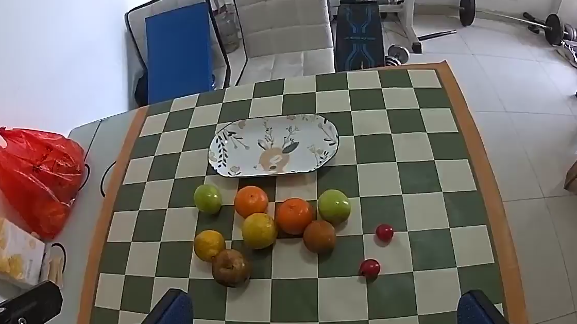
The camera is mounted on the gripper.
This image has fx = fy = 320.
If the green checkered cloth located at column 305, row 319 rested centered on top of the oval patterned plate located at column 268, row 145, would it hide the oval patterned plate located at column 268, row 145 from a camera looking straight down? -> yes
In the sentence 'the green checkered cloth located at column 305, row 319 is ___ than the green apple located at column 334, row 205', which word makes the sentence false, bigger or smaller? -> smaller
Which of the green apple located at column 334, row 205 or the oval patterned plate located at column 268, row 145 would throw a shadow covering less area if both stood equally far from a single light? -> the green apple
